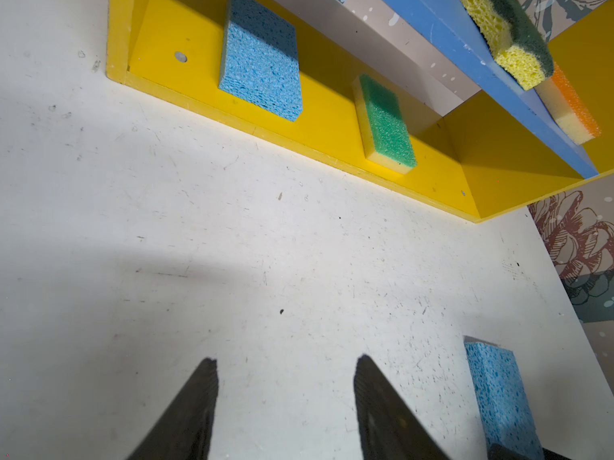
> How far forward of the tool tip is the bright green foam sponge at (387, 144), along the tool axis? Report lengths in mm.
240
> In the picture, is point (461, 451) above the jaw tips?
no
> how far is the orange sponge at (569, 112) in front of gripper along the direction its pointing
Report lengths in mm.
213
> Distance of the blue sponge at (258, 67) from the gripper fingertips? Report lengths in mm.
226
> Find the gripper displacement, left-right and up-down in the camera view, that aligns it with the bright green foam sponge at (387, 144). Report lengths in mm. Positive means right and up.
(118, 16)
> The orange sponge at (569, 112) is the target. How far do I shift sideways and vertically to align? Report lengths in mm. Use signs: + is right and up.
(282, 51)
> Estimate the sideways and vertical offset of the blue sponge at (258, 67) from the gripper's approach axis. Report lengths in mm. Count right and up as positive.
(-20, 88)
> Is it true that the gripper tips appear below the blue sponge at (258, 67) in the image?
yes
